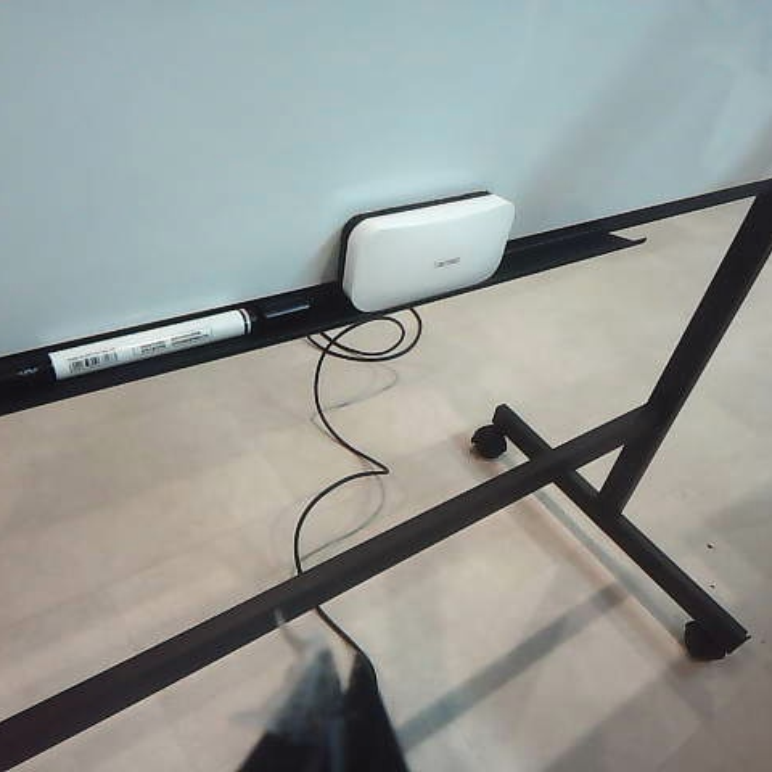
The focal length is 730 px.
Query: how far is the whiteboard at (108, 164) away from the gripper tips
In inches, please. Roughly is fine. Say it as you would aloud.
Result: twelve inches
